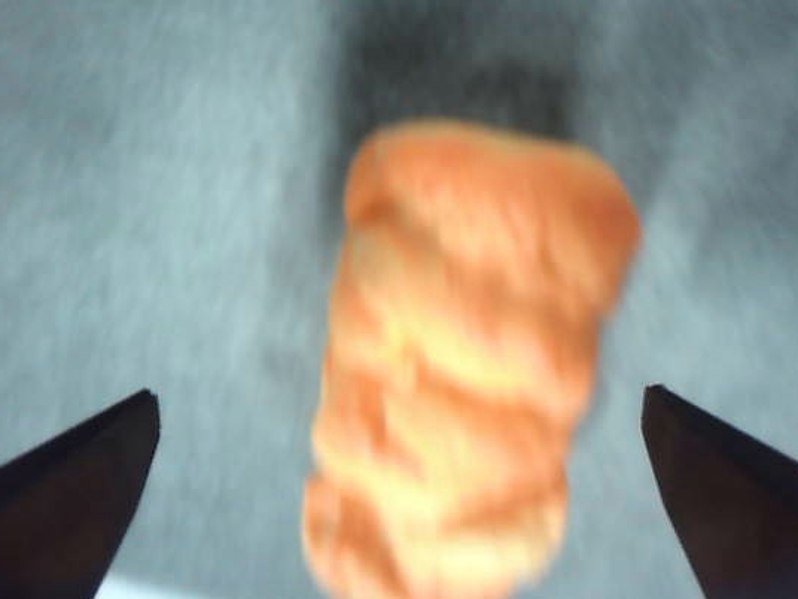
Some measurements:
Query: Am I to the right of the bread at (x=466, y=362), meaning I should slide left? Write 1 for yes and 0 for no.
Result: 0
